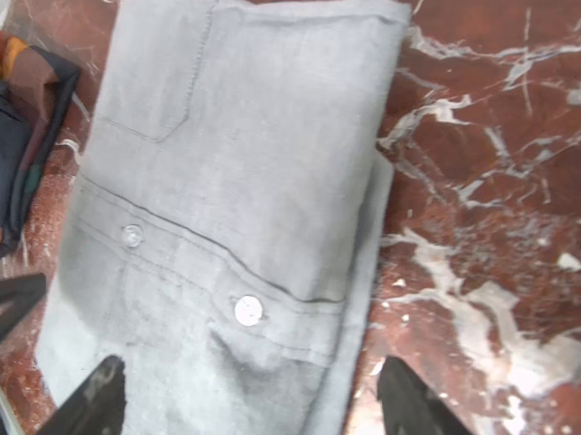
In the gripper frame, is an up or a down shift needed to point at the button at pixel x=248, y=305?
Go down.

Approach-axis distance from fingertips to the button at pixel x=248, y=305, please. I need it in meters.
Still 0.06 meters.

